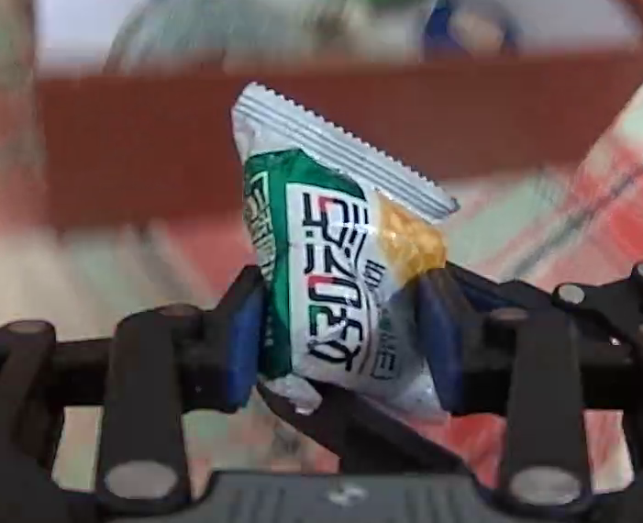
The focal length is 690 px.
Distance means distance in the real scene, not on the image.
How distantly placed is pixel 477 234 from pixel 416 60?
115 mm

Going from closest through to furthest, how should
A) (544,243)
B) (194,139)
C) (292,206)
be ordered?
(292,206) < (194,139) < (544,243)

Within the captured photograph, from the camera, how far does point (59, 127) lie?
0.650 feet

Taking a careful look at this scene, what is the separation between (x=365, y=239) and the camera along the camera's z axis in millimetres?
134

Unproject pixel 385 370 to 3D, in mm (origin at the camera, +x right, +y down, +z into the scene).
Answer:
(13, 22, 139)

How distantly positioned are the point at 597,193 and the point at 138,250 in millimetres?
238

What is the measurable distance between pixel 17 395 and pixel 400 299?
7.9 cm

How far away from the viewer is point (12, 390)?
8.1 cm

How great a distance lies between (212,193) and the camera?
260 millimetres

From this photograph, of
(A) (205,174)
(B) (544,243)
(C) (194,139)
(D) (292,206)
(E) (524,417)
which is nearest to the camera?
(E) (524,417)

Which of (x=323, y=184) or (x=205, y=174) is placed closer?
(x=323, y=184)

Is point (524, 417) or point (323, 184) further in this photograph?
point (323, 184)

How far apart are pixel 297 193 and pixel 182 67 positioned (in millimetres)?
83

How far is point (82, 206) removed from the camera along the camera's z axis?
0.242 m

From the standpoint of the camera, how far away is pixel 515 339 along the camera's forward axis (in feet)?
0.331

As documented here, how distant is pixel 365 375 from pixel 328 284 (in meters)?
0.021

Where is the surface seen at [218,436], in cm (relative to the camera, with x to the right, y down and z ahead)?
(-3.5, 6.2, 23.3)

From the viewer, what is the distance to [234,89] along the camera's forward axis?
0.206 m

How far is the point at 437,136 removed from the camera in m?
0.274

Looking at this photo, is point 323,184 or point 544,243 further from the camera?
point 544,243

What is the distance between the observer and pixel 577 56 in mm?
253

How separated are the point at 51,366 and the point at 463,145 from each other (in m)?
0.230

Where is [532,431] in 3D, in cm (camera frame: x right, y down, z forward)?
(2.3, 2.0, 7.3)
